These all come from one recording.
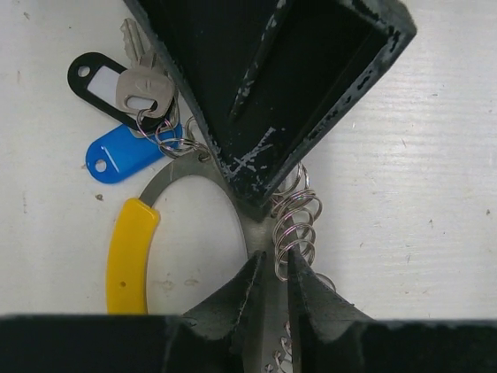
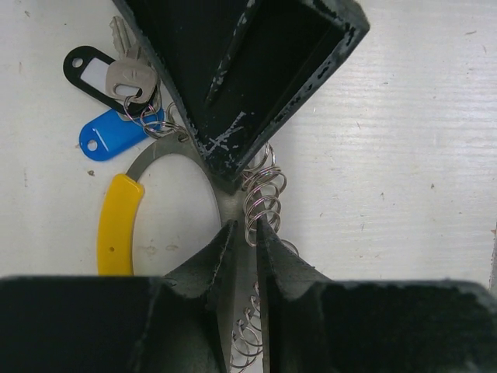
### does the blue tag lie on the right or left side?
Left.

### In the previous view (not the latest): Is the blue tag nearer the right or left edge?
Left.

